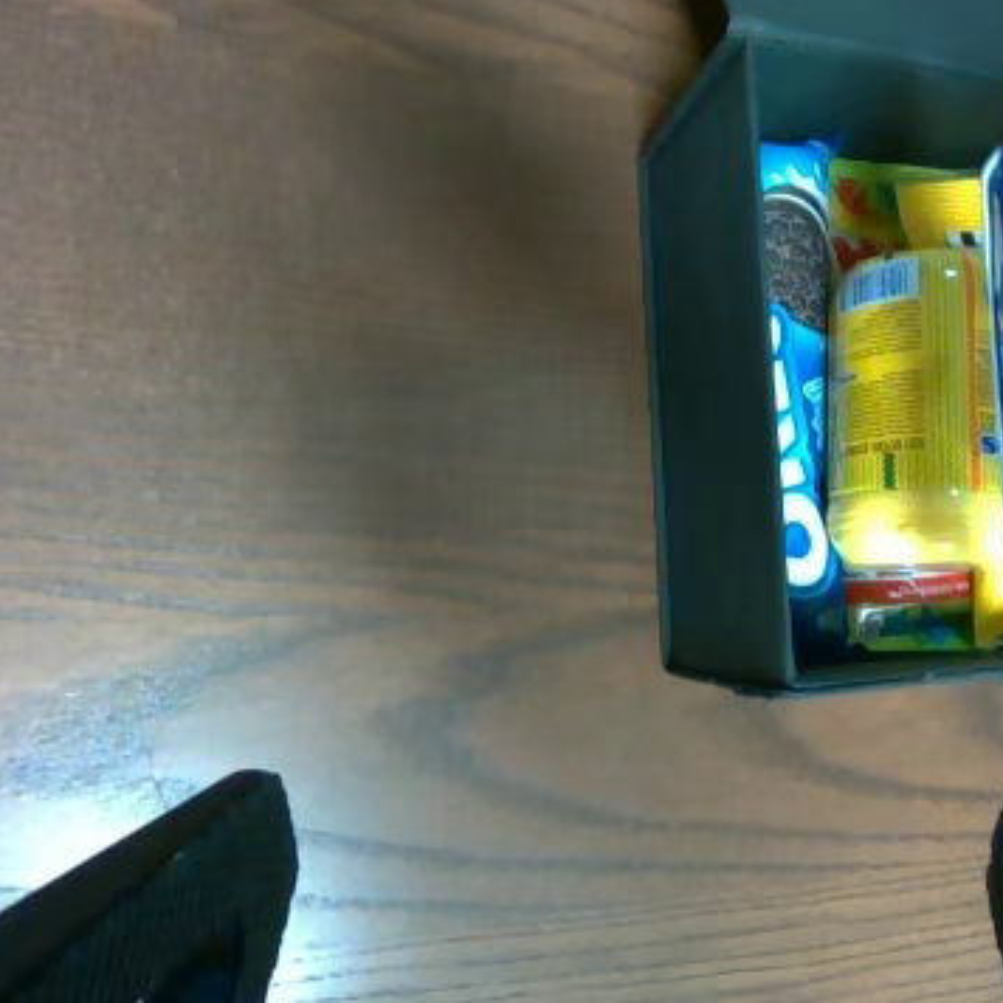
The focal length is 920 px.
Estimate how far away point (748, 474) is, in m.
0.254
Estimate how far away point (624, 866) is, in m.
0.297
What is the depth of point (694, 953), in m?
0.302
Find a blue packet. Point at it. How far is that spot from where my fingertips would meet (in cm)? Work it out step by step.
Where the fingertips would meet: at (627, 821), depth ≈ 9.5 cm
Blue packet: at (793, 162), depth ≈ 29.0 cm
Ahead = object depth − fingertip depth = 29.0 − 9.5 = 19.5 cm
Right of the fingertips ≈ 5.1 cm
Down from the fingertips ≈ -14.0 cm
Straight-line distance = √(ahead² + right² + down²) = √(19.5² + 5.1² + (-14.0)²) = 24.5 cm
